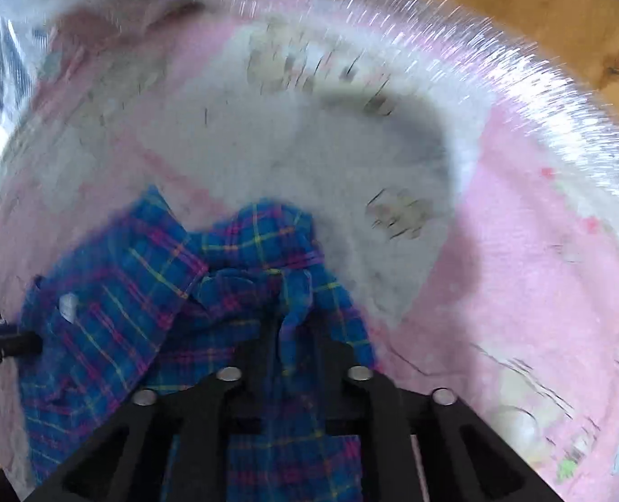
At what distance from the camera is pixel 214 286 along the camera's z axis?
13.3cm

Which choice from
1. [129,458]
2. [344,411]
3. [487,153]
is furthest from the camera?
[487,153]

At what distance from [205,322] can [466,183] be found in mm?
178

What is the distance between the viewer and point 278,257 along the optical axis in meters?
0.14

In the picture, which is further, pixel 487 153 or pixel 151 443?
pixel 487 153

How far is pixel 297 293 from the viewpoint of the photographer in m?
0.13

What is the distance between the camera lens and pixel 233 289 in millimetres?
134

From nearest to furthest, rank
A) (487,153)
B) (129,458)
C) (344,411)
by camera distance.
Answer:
(129,458), (344,411), (487,153)

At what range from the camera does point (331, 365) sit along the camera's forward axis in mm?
91

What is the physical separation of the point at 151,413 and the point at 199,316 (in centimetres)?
7.7

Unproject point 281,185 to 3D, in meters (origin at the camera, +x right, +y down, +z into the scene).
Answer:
(-0.017, -0.041, 0.169)

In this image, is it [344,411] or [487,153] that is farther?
[487,153]

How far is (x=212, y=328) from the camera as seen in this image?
13.5cm

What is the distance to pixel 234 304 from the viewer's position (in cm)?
13.5

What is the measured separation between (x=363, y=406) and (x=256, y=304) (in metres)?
0.08

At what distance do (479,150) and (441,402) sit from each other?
16.9cm

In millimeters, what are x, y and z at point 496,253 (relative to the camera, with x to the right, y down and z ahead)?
(117, 2, 145)

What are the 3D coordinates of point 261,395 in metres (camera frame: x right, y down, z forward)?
(-0.014, 0.044, 0.076)

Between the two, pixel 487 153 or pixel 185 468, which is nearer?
pixel 185 468

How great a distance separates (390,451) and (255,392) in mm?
44

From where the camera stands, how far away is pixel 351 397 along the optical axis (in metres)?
0.08

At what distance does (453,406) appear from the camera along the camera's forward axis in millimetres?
67

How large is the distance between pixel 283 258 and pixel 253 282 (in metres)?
0.02
